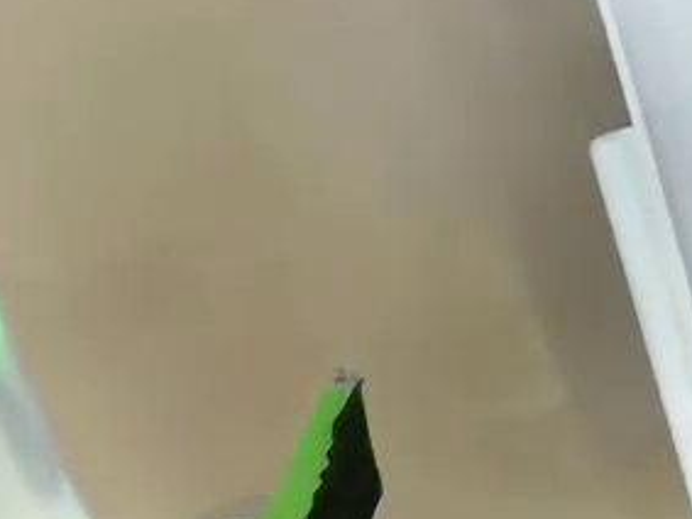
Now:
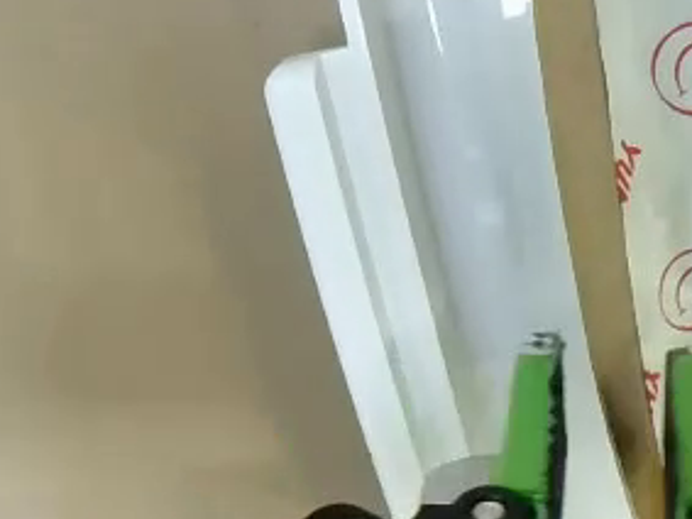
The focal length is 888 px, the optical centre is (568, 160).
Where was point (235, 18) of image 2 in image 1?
[543, 121]
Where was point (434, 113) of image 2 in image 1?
[672, 161]
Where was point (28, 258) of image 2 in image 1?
[389, 290]
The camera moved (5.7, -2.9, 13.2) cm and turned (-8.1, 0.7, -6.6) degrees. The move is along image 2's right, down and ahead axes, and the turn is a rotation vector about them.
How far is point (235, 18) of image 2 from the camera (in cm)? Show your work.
In image 1: (543, 121)
Lens distortion: too large to triangulate
Depth by eye: about 16.6 cm
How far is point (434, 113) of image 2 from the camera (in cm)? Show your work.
In image 1: (672, 161)
Lens distortion: small
Without the rotation = (672, 161) rotated by (8.1, -0.7, 6.6) degrees = (668, 46)
Disparity in x = 668 - 434 = 234 px
Pixels from centre = 668 - 568 = 100 px
Depth = (focal length * move right - pixels from centre * move ahead) / disparity = (888 * 5.7 - 100 * 13.2) / 234 = (5061.6 - 1320) / 234 = 3741.6 / 234 = 16.0 cm
